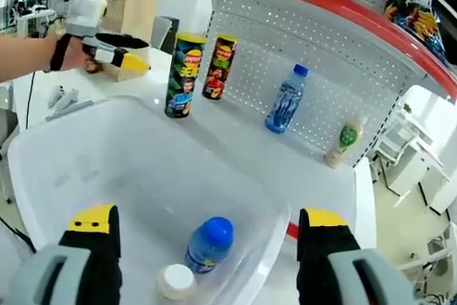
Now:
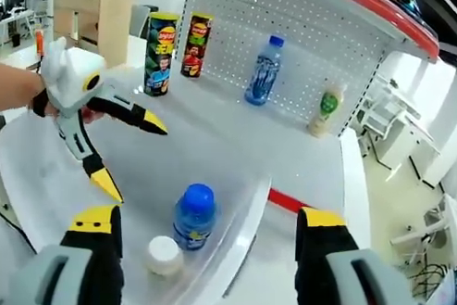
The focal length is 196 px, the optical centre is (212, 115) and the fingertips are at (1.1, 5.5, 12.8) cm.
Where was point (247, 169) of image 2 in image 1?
[265, 199]
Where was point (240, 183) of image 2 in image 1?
[256, 212]
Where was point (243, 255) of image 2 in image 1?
[258, 288]
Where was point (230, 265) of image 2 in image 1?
[245, 298]
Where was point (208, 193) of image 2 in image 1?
[227, 226]
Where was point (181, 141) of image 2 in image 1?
[202, 169]
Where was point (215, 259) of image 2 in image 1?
[229, 288]
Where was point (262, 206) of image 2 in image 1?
[280, 240]
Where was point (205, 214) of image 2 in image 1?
[223, 244]
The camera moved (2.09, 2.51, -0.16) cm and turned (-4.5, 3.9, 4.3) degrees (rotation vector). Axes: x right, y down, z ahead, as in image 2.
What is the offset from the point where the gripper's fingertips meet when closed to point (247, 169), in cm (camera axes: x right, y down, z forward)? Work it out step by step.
Match in image 1: (265, 199)
Lens distortion: too large to triangulate
Depth ≈ 29.5 cm
Right of the camera ≈ 5.4 cm
Down from the camera ≈ 8.4 cm
From the fingertips = (right, down, depth) - fingertips = (5.4, 8.4, 29.5) - (1.1, 5.5, 12.8) = (4.3, 2.9, 16.7) cm
Between the fingers? no
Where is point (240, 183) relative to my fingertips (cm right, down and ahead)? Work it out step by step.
Match in image 1: (256, 212)
Lens distortion: too large to triangulate
Depth ≈ 30.7 cm
Right of the camera ≈ 4.5 cm
Down from the camera ≈ 11.2 cm
From the fingertips = (right, down, depth) - fingertips = (4.5, 11.2, 30.7) - (1.1, 5.5, 12.8) = (3.4, 5.7, 17.9) cm
Between the fingers? no
